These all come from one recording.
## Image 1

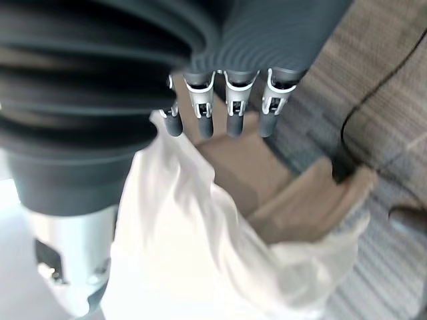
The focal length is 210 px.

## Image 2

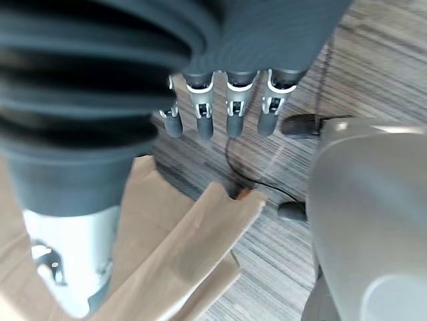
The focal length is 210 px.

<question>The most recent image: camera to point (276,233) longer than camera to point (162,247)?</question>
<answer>yes</answer>
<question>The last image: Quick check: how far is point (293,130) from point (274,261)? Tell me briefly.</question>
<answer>Just about 48.6 cm.</answer>
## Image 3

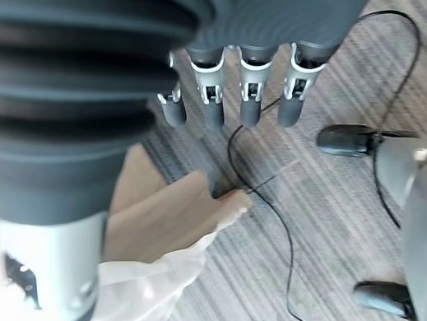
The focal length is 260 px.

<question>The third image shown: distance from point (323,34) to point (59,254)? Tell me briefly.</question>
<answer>About 11.0 cm.</answer>
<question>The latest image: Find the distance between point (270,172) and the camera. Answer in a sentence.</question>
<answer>It's roughly 68.2 cm from the lens.</answer>
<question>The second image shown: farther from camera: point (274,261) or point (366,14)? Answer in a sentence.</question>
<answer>I'd go with point (274,261).</answer>
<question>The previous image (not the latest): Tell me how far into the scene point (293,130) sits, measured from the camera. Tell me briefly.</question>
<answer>62.2 cm, roughly.</answer>
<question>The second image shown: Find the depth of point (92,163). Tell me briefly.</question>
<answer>Somewhere near 6.2 cm.</answer>
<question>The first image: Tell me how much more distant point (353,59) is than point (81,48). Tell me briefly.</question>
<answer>Just about 49.9 cm.</answer>
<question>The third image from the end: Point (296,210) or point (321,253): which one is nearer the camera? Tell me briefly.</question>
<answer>Point (321,253), I think.</answer>
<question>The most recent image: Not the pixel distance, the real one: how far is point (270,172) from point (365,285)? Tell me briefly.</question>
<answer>Straight line: 35.4 cm.</answer>
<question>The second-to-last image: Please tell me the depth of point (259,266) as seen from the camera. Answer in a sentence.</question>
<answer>Point (259,266) sits about 81.4 cm away.</answer>
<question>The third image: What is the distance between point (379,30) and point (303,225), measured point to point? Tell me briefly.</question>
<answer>46.7 cm</answer>
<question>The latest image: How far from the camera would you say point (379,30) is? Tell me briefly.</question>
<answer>55.4 cm, roughly.</answer>
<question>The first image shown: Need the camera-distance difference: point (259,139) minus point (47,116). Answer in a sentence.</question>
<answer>Point (259,139) is 44.6 cm farther back.</answer>
